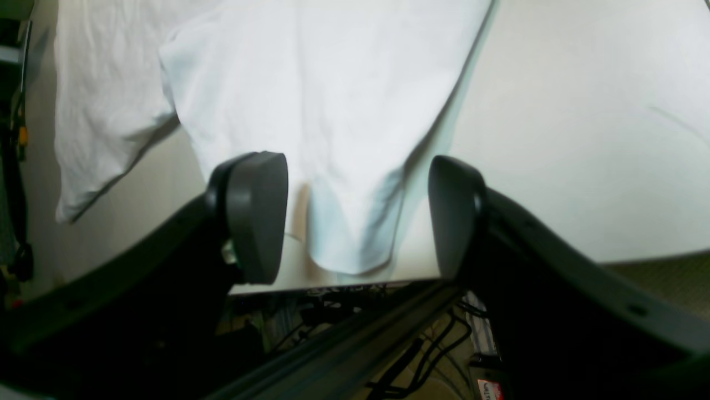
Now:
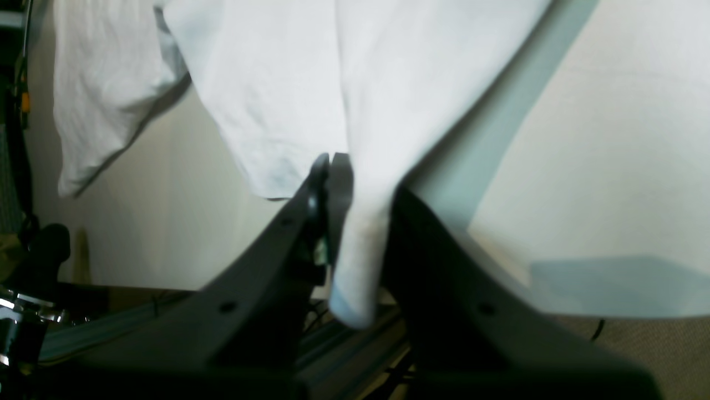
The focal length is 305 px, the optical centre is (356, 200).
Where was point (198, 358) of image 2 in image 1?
on the gripper
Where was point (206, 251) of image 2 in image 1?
hidden
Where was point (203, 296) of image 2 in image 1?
on the gripper
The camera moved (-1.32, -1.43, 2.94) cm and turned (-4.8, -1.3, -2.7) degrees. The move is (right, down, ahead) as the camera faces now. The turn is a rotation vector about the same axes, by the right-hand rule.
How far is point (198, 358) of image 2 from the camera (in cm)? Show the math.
In image 1: it moves with the camera, so can't triangulate
Estimated depth ≈ 4.7 cm
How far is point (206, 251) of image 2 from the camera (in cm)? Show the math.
In image 1: hidden, so can't triangulate
Estimated depth ≈ 20.8 cm
